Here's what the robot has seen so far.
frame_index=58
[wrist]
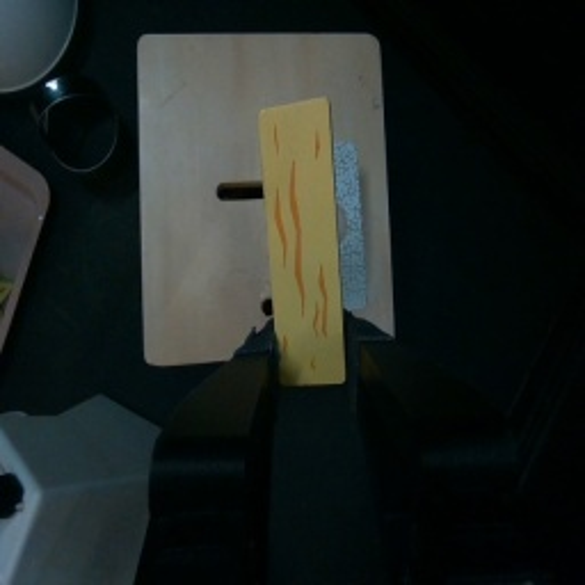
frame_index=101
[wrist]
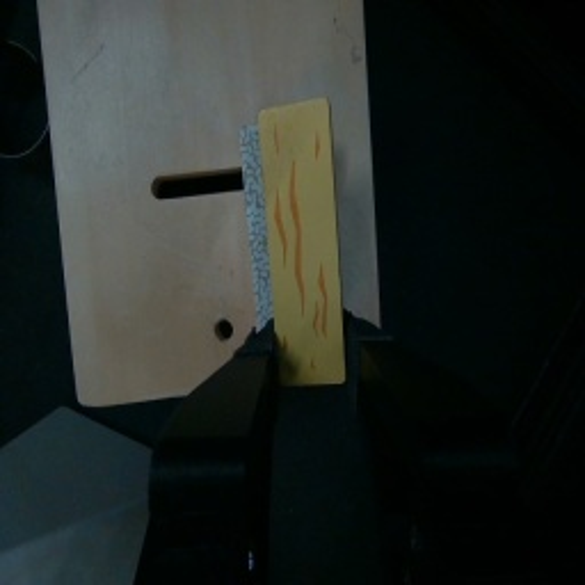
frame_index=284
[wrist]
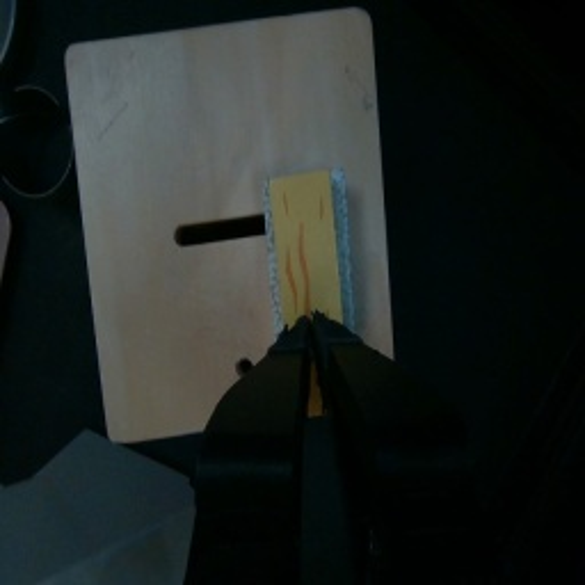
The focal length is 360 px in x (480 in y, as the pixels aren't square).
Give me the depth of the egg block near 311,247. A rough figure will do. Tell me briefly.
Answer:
I'd estimate 14 centimetres.
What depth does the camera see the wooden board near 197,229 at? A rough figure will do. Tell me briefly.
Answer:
18 centimetres from the camera.
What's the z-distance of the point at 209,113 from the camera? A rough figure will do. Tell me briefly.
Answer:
It's roughly 17 centimetres from the lens.
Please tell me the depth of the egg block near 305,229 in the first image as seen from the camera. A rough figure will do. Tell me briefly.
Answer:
12 centimetres.
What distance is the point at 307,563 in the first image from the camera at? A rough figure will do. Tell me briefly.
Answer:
Maybe 32 centimetres.
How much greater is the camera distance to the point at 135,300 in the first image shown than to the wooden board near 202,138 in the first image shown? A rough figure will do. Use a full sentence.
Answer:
The point at 135,300 in the first image shown is 9 centimetres farther back.
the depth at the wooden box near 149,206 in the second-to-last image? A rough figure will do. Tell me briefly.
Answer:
It's 16 centimetres away.
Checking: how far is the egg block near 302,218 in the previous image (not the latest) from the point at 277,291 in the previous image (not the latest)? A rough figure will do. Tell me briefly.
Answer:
roughly 2 centimetres
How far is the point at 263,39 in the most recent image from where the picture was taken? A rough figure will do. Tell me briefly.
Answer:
17 centimetres or so.
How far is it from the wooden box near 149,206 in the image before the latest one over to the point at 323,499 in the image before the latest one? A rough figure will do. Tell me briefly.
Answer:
About 23 centimetres.
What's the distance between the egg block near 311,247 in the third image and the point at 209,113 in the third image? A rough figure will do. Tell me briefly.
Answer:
My estimate is 8 centimetres.
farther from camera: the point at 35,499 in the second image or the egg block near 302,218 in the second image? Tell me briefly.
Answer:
The point at 35,499 in the second image is deeper.
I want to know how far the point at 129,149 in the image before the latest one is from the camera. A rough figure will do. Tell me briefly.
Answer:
Close to 16 centimetres.
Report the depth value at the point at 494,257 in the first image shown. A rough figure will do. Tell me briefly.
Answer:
Close to 35 centimetres.
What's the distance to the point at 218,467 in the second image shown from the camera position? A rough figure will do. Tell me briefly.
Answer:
Estimated at 7 centimetres.
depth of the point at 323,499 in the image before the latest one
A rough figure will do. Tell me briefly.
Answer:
Looks like 30 centimetres.
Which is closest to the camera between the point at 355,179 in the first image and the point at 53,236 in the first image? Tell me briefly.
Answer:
Should be the point at 355,179 in the first image.
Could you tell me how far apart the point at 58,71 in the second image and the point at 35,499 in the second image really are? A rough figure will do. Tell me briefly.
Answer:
Roughly 16 centimetres in a straight line.
